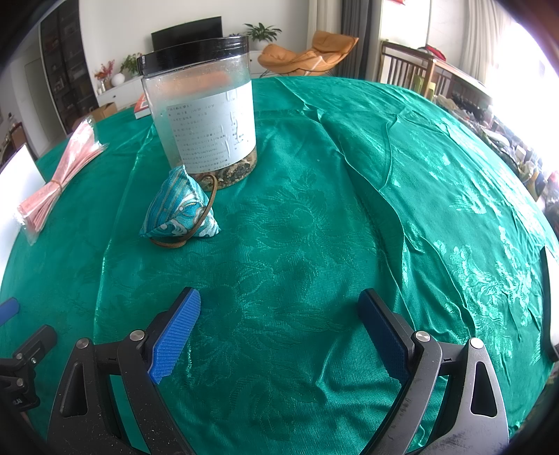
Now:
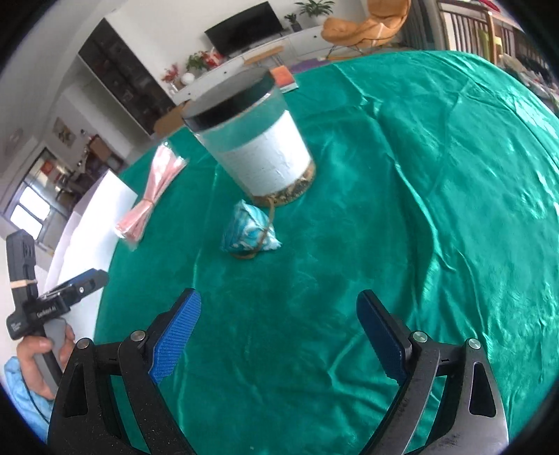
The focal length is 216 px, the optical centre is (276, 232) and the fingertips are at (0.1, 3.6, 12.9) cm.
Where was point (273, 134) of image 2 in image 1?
[233, 97]
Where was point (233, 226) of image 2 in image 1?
[164, 199]
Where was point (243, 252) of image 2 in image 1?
[171, 238]
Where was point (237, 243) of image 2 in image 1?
[166, 223]
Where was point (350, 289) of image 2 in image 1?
[319, 278]
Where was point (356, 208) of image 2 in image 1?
[309, 195]
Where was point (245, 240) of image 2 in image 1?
[178, 218]
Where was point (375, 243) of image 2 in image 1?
[337, 229]
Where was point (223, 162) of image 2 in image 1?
[168, 119]
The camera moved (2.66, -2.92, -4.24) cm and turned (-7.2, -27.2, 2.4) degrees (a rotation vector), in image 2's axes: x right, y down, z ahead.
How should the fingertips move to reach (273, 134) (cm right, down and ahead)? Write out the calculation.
In image 1: (233, 97)
Lens distortion: too large to triangulate
Depth by eye ≈ 15.0 cm
Right of the camera ≈ -0.3 cm
Down from the camera ≈ -7.3 cm
From the fingertips = (right, down, depth) - fingertips = (-0.3, -7.3, 15.0) - (0.1, 3.6, 12.9) = (-0.4, -10.9, 2.1) cm
Is that point where the fingertips would close? no
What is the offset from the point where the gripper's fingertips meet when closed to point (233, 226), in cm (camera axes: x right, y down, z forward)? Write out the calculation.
In image 1: (164, 199)
Lens distortion: noticeable, but triangulation still works here
Without the rotation = (164, 199) rotated by (7.2, 27.2, -2.4) degrees = (272, 178)
Shift in y = 178 - 226 = -48 px
Pixels from centre = 178 - 232 = -54 px
Depth = (focal length · move down - pixels from centre · move ahead) / shift = (216 · (-2.92) - (-54) · (-4.24)) / (-48) = (-630.72 - 228.96) / (-48) = -859.68 / (-48) = 17.9 cm
Right of the camera ≈ -3.7 cm
Down from the camera ≈ -0.4 cm
From the fingertips = (right, down, depth) - fingertips = (-3.7, -0.4, 17.9) - (0.1, 3.6, 12.9) = (-3.8, -4.0, 5.0) cm
Is that point where the fingertips would close? no
